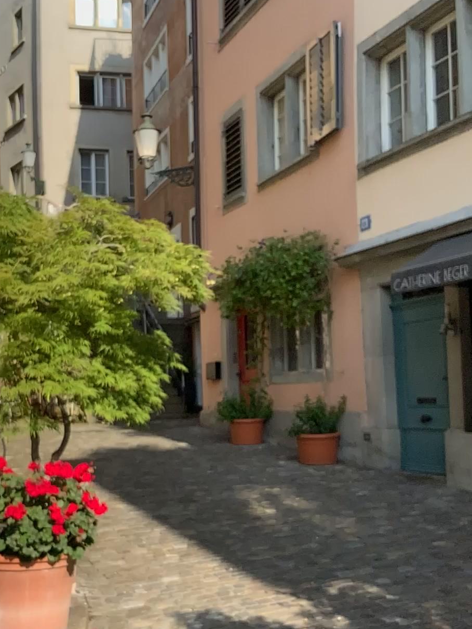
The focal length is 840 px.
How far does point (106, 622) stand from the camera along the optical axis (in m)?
4.35

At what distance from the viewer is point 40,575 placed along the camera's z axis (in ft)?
12.7

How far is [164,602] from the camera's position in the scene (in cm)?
470

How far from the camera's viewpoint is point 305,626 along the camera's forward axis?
4232 millimetres

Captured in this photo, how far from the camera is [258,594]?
4.82 meters

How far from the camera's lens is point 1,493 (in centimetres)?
394
